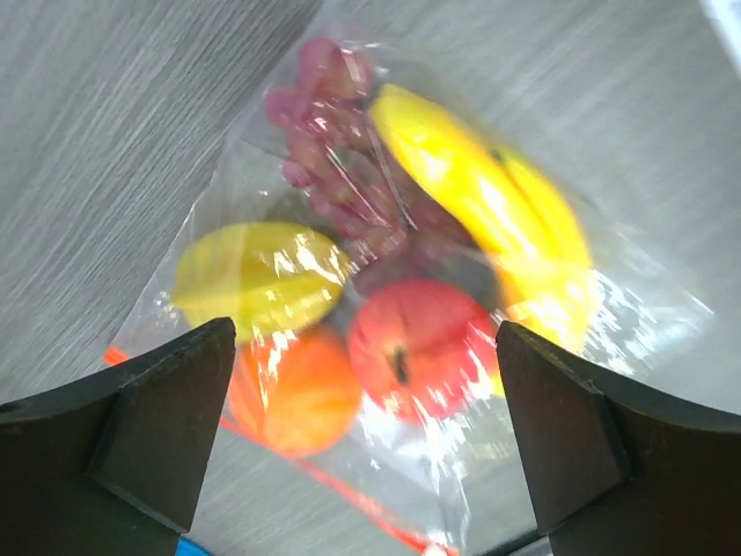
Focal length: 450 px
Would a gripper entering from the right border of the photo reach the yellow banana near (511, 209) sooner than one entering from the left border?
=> Yes.
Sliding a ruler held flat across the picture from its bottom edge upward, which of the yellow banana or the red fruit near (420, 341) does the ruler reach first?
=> The red fruit.
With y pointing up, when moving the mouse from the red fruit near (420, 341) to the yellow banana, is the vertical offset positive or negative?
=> Positive.
